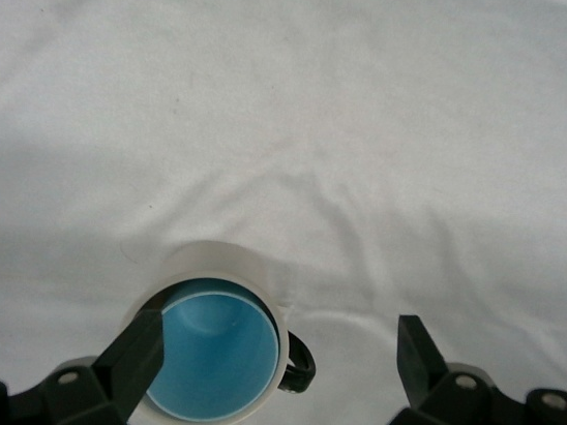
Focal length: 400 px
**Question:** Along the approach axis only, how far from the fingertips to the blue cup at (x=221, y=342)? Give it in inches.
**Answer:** about 4.5 in

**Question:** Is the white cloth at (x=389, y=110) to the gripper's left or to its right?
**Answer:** right

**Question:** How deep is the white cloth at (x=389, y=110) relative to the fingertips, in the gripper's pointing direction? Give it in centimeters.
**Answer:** about 15.8 cm

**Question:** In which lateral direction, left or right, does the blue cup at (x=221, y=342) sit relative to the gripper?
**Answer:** left

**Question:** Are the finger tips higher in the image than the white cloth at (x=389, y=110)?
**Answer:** no

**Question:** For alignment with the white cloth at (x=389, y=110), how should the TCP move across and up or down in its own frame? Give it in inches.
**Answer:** 2.9 in right, 4.1 in up

